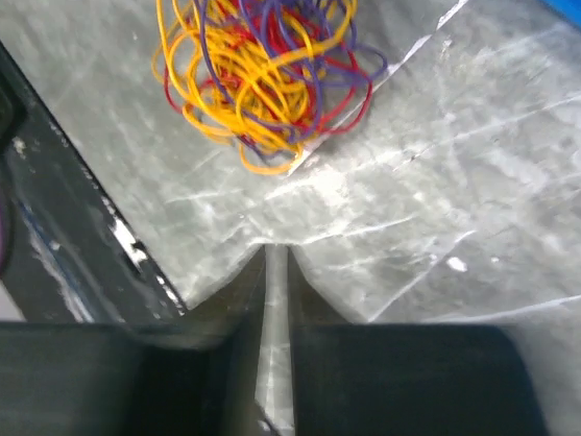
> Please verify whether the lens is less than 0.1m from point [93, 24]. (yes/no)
No
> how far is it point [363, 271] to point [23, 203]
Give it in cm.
23.8cm
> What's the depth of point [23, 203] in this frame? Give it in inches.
11.1in
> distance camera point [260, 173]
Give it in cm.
21.5cm
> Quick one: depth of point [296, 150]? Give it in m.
0.190m
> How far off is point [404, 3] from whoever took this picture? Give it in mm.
178mm
